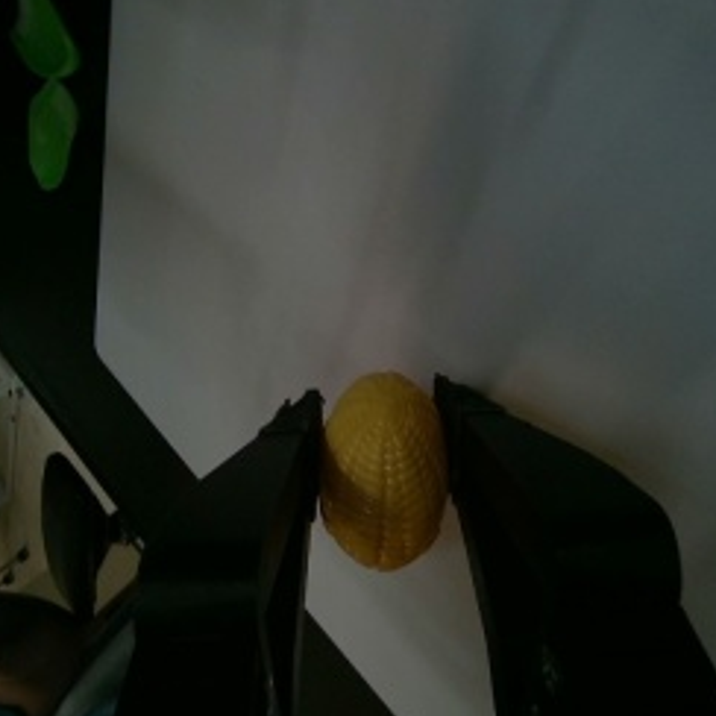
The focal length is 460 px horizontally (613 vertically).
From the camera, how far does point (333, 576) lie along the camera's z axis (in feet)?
0.71

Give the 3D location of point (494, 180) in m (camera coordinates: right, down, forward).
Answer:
(0.035, -0.034, 0.118)

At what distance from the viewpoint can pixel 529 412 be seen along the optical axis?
12.9 centimetres

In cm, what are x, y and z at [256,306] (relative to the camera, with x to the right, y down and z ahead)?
(-4.0, -1.5, 18.3)

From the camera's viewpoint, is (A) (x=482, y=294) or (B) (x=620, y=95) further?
(A) (x=482, y=294)

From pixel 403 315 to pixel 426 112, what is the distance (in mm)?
45

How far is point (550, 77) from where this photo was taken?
4.11 inches

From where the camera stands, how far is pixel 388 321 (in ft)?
0.49

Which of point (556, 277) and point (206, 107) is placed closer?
point (556, 277)

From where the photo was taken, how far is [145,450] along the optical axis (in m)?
0.28

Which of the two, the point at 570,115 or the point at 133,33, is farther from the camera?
the point at 133,33

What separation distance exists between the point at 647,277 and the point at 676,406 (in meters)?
0.03

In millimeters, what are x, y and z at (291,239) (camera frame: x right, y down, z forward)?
(-23, -32, 163)

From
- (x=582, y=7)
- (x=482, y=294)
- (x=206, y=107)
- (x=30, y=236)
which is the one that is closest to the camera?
(x=582, y=7)

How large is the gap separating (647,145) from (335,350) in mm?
102

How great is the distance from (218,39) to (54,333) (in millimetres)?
229

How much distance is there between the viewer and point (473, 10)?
11.0 cm

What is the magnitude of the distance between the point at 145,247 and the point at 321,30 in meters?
0.13

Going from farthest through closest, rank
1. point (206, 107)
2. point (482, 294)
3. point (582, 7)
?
point (206, 107) → point (482, 294) → point (582, 7)

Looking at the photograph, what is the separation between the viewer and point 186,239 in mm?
197

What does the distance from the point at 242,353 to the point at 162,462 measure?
115 millimetres

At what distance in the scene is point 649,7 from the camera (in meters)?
0.09

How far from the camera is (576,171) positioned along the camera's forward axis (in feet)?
0.35
